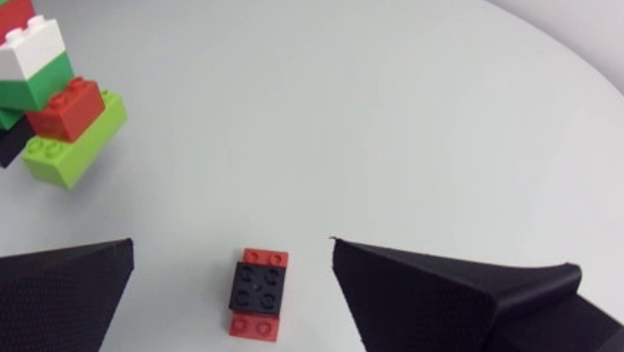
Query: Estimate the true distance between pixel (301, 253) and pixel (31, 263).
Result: 8.1 inches
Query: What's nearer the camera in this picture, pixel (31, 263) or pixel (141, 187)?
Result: pixel (31, 263)
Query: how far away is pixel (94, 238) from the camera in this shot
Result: 9.4 inches
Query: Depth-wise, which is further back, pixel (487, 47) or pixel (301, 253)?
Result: pixel (487, 47)
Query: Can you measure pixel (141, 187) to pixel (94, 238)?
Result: 2.5 inches
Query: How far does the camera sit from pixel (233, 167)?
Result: 11.1 inches
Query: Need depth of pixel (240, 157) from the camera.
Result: 11.3 inches
